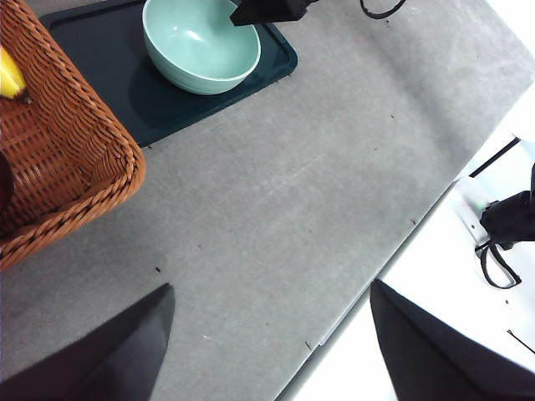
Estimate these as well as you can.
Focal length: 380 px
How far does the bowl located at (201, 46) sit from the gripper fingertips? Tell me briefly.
The Euclidean distance from the gripper fingertips to the bowl located at (201, 46) is 390 millimeters.
